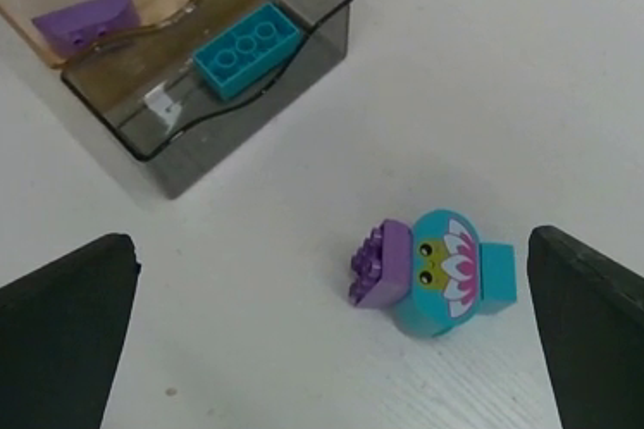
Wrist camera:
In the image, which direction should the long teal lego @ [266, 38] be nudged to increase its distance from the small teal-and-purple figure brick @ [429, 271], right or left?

left

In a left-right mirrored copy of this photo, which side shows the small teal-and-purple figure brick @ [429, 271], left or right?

left

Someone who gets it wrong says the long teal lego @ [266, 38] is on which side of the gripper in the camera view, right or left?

right

